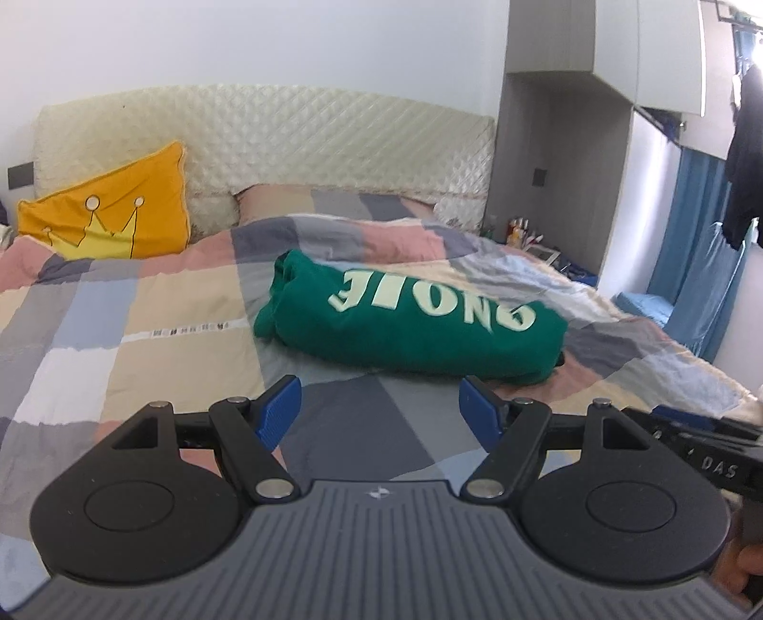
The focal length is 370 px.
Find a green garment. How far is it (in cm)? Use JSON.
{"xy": [410, 324], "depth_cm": 50.9}
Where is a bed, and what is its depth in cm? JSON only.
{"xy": [119, 343], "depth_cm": 52.0}
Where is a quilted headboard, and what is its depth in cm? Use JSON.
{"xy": [334, 138], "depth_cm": 117.5}
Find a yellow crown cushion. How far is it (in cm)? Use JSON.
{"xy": [110, 210], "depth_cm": 81.7}
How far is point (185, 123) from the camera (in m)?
0.95
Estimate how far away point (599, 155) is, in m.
1.35
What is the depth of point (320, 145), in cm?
116.8
